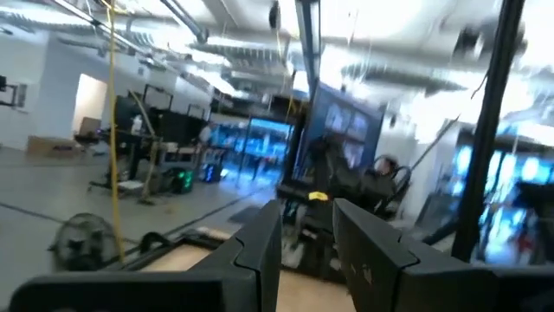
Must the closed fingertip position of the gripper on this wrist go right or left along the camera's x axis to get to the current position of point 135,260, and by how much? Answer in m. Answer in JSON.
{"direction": "left", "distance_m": 0.323}

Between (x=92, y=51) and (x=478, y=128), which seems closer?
(x=478, y=128)

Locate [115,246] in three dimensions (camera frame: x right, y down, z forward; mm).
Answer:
(-948, 508, 1610)

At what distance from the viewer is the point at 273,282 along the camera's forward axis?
0.270 feet

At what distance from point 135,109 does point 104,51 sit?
8.871 feet

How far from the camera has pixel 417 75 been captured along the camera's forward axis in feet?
13.762

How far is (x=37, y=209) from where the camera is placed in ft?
9.972

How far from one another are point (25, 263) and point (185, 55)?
170.64 inches

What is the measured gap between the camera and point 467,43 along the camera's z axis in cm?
343.5

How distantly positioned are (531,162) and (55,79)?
846.4 centimetres

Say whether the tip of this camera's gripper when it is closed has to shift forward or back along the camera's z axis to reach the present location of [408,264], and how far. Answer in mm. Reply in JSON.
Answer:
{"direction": "back", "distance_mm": 50}

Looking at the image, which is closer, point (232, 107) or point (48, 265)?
point (48, 265)

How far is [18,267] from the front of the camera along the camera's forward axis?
1.961 metres

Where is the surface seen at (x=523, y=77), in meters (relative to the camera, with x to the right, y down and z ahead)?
(3.158, -1.049, 3.588)

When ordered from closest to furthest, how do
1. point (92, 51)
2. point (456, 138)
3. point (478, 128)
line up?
1. point (478, 128)
2. point (456, 138)
3. point (92, 51)

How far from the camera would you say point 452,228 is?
69.7 centimetres

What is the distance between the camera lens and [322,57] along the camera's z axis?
4.308 m

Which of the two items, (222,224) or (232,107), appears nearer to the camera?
(222,224)

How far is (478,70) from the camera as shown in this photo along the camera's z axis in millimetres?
3805

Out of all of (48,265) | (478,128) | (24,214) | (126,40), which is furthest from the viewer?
(126,40)

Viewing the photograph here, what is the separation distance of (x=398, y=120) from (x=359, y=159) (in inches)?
140.77

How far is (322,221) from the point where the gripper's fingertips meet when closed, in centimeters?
65.4

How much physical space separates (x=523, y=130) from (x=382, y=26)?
2707 mm

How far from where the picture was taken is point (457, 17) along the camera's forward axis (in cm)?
313.9

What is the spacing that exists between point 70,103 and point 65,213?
3.694 meters

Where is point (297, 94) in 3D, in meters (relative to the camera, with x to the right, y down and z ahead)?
(0.372, -1.330, 5.775)

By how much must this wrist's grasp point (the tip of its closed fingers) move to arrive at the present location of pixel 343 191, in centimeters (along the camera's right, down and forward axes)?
(13.3, 5.3, 51.8)
